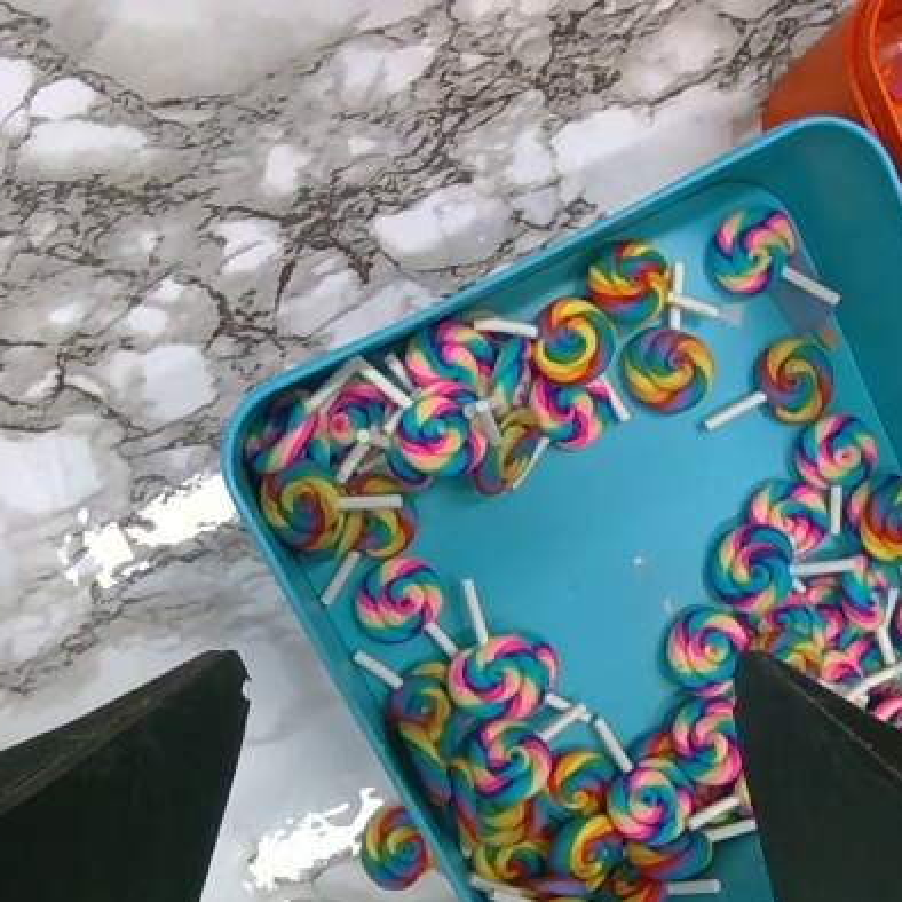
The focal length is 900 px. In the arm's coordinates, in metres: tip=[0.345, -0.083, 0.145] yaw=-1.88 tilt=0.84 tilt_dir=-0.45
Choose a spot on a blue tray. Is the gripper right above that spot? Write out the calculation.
Blue tray: at (587, 559)
Spot straight below the gripper: (438, 607)
Offset right in the picture ≈ 0.046 m
Offset up in the picture ≈ 0.014 m
Picture right, in the arm's axes = (cos(yaw), sin(yaw)) = (cos(-1.88), sin(-1.88)) = (-0.304, -0.953)
Picture up, in the arm's axes = (-sin(yaw), cos(yaw)) = (0.953, -0.304)
Move = offset right · picture right + offset up · picture up = 0.046 · (-0.304, -0.953) + 0.014 · (0.953, -0.304) = (-0.001, -0.048) m
New position = tip + move = (0.345, -0.083) + (-0.001, -0.048) = (0.344, -0.131) m
Length of the move = √((-0.001)² + (-0.048)²) = 0.048 m
Lined up (within 0.02 m)? 0.048 ≥ 0.02, so no
